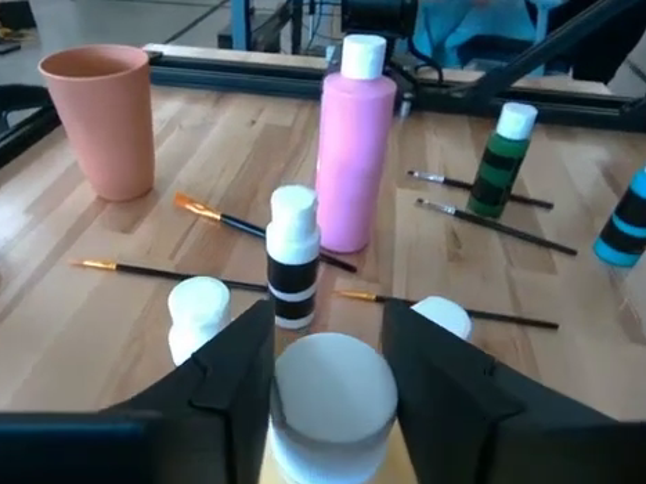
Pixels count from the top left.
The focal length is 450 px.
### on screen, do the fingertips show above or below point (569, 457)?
Above

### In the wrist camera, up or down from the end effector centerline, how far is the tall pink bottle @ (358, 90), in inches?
2.2 in up

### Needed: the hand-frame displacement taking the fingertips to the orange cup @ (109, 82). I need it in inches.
5.8 in left, then 2.4 in up, then 10.5 in forward

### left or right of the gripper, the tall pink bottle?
Right

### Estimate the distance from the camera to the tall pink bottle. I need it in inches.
About 11.3 in

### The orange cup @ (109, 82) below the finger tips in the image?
No

